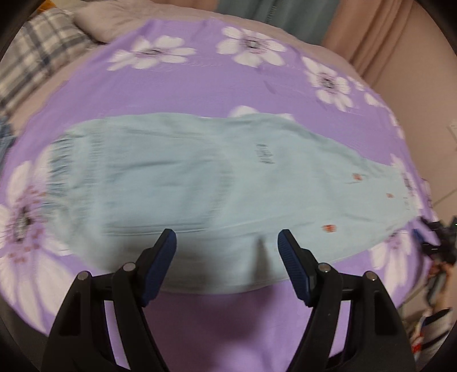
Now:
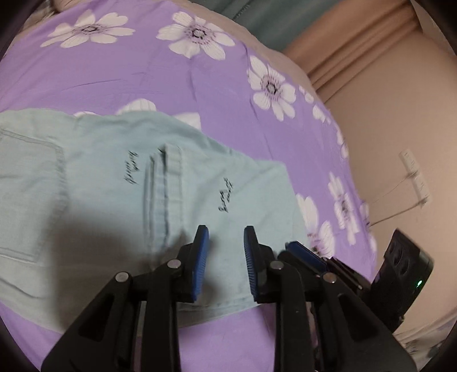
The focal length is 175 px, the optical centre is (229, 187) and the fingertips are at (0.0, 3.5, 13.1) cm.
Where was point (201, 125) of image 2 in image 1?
[296, 121]
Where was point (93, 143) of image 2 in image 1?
[228, 138]
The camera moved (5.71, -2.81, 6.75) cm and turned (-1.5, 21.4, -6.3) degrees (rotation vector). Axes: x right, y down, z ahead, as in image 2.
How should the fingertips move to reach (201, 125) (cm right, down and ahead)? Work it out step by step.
In image 1: (296, 121)
Lens distortion: too large to triangulate
Depth by eye ≈ 24.3 cm
Right of the camera ≈ -4.0 cm
Down from the camera ≈ -9.0 cm
Offset = (right, down, depth) - fingertips = (-4.0, -9.0, 24.3) - (0.0, 3.5, 13.1) = (-4.0, -12.5, 11.2) cm
Between the fingers? no
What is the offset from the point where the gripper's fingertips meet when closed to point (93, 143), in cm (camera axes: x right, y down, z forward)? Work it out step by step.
In image 1: (228, 138)
Lens distortion: too large to triangulate
Depth by eye ≈ 12.4 cm
Right of the camera ≈ -12.8 cm
Down from the camera ≈ -4.1 cm
Offset = (right, down, depth) - fingertips = (-12.8, -4.1, 12.4) - (0.0, 3.5, 13.1) = (-12.8, -7.6, -0.7) cm
Between the fingers? no
